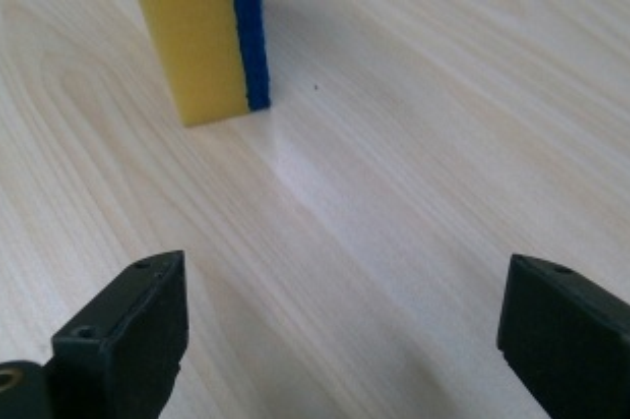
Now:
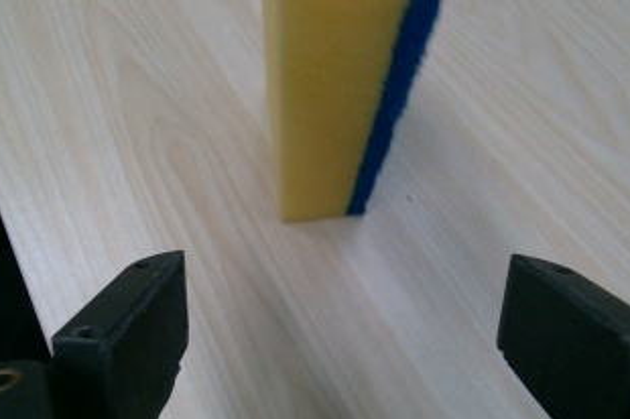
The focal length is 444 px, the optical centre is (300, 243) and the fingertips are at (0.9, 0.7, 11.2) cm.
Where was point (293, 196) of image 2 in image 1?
[188, 102]
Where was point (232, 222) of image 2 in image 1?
[133, 135]
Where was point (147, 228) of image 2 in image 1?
[46, 160]
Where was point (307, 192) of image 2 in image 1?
[202, 96]
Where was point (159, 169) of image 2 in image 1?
[53, 99]
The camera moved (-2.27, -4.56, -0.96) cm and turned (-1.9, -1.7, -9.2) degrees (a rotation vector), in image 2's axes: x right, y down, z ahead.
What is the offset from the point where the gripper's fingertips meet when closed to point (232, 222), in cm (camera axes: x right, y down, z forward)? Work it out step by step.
In image 1: (133, 135)
Lens distortion: small
With the camera's turn undone = (133, 135) rotated by (1.9, 1.7, 9.2) degrees = (167, 96)
Disparity in y = 96 − 222 = -126 px
Pixels from centre = 96 − 243 = -147 px
Depth = (focal length × move down − pixels from centre × move ahead) / disparity = (444 × (-4.56) − (-147) × (-0.96)) / (-126) = (-2024.64 − 141.12) / (-126) = -2165.76 / (-126) = 17.2 cm
Right of the camera = (x − centre x) × depth / focal length = (232 − 300) × 17.2 / 444 = -2.6 cm
Down from the camera = (y − centre y) × depth / focal length = (222 − 243) × 17.2 / 444 = -0.8 cm
Offset = (right, down, depth) − fingertips = (-2.6, -0.8, 17.2) − (0.9, 0.7, 11.2) = (-3.5, -1.5, 6.0) cm
Between the fingers? no
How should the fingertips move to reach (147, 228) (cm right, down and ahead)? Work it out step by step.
In image 1: (46, 160)
Lens distortion: small
With the camera's turn undone = (46, 160) rotated by (1.9, 1.7, 9.2) degrees = (79, 108)
Disparity in y = 108 − 228 = -120 px
Pixels from centre = 108 − 243 = -135 px
Depth = (focal length × move down − pixels from centre × move ahead) / disparity = (444 × (-4.56) − (-135) × (-0.96)) / (-120) = (-2024.64 − 129.6) / (-120) = -2154.24 / (-120) = 18.0 cm
Right of the camera = (x − centre x) × depth / focal length = (147 − 300) × 18.0 / 444 = -6.2 cm
Down from the camera = (y − centre y) × depth / focal length = (228 − 243) × 18.0 / 444 = -0.6 cm
Offset = (right, down, depth) − fingertips = (-6.2, -0.6, 18.0) − (0.9, 0.7, 11.2) = (-7.1, -1.3, 6.8) cm
Between the fingers? no
